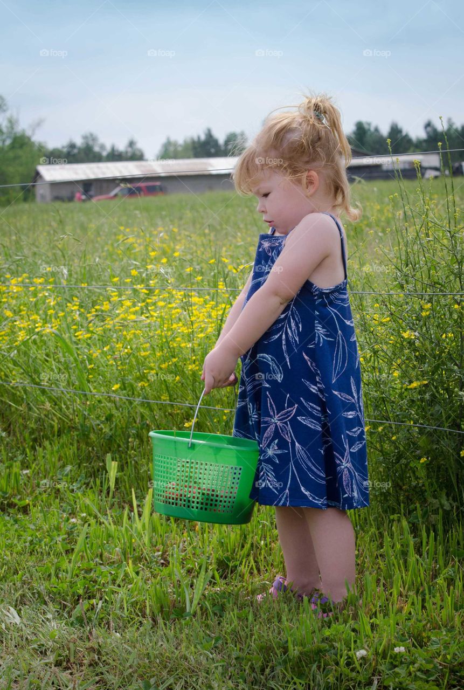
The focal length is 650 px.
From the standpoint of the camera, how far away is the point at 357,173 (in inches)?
579

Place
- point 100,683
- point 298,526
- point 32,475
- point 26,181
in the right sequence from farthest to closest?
point 26,181 → point 32,475 → point 298,526 → point 100,683

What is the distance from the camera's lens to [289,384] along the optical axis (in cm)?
170

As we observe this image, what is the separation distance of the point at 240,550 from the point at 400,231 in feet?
3.78

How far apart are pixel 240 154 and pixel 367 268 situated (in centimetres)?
71

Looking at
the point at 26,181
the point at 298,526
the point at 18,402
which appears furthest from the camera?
the point at 26,181

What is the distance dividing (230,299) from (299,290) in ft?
4.69

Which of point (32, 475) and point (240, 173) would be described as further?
point (32, 475)

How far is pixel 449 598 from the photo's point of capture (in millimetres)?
1648

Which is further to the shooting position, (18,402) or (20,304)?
(20,304)

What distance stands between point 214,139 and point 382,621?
20111mm

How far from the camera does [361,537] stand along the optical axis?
2.07 meters

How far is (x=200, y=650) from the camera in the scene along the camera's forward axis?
158 centimetres

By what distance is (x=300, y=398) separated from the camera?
169 centimetres

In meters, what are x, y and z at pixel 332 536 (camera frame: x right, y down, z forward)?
(0.27, 0.51, 1.73)

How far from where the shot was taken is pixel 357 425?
5.71 ft

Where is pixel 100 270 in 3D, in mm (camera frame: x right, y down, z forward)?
(-845, -479, 4180)

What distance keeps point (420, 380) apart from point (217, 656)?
99 centimetres

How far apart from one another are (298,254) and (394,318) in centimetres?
56

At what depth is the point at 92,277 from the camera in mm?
4145

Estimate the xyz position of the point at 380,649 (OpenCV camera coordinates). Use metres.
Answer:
(0.34, 0.71, 1.51)

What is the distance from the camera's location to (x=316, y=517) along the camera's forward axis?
1746 millimetres
